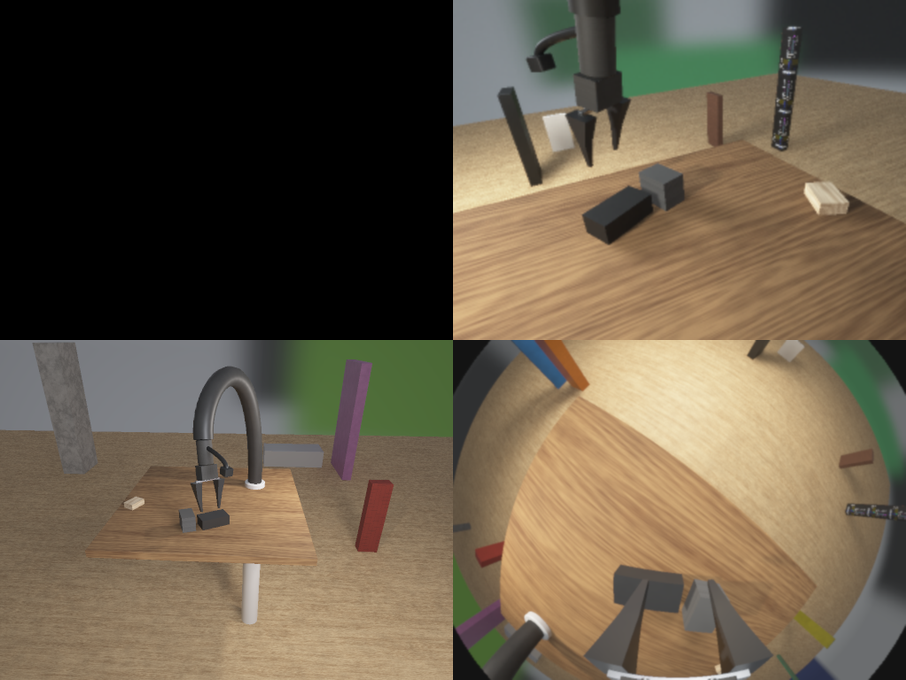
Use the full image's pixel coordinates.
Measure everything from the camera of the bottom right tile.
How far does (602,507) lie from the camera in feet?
0.751

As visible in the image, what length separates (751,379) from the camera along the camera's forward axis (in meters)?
1.046

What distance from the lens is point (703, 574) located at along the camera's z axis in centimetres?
24.6

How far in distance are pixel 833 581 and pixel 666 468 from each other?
8.477 ft

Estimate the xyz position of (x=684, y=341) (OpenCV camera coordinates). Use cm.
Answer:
(5.1, -177.5, 97.5)

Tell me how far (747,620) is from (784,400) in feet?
6.039

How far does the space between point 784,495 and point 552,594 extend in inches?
58.89

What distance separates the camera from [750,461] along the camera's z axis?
1081mm

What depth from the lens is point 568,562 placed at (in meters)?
0.228

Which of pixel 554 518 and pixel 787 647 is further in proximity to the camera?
pixel 787 647

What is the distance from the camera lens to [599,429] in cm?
22.1

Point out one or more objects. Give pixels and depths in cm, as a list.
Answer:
- block (699, 608): 19.0 cm

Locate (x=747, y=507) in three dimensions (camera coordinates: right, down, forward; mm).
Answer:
(501, -16, 1095)

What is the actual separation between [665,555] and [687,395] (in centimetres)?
125.3

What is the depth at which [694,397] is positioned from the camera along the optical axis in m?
1.025

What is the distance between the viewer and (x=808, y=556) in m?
1.176

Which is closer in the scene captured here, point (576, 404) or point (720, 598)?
point (720, 598)

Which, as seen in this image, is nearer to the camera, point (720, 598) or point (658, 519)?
point (720, 598)
